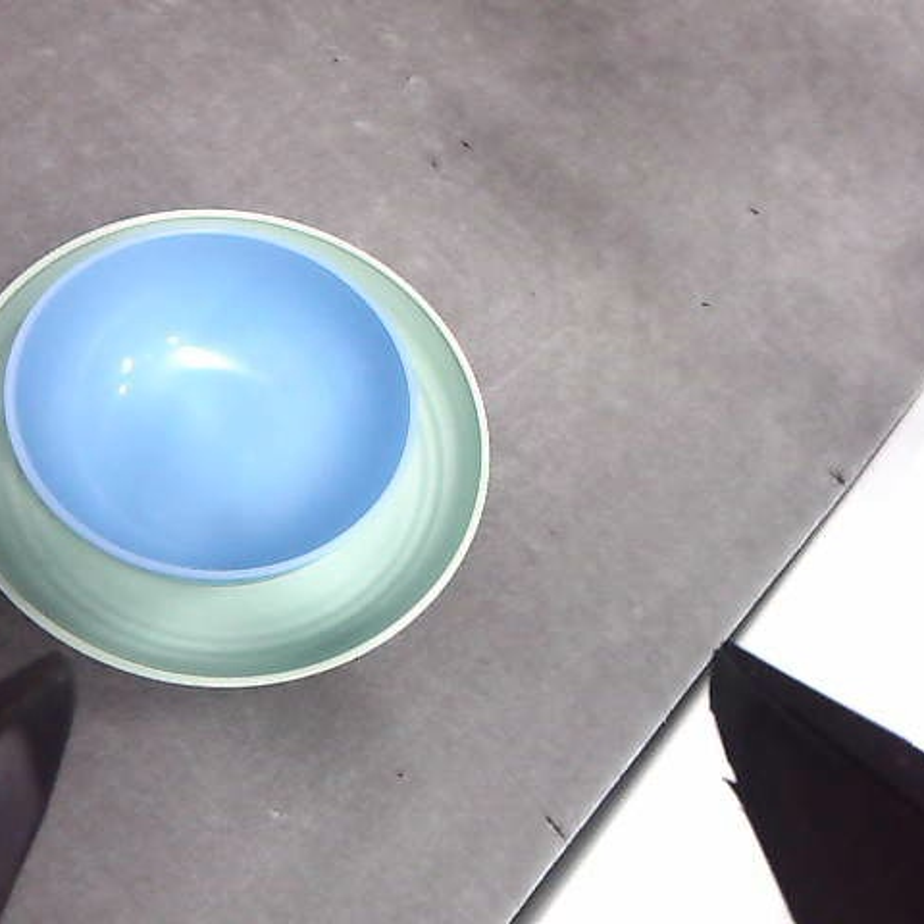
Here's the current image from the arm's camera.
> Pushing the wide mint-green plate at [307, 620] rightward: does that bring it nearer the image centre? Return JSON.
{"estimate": "yes"}
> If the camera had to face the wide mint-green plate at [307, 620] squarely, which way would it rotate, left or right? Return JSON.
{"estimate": "left"}
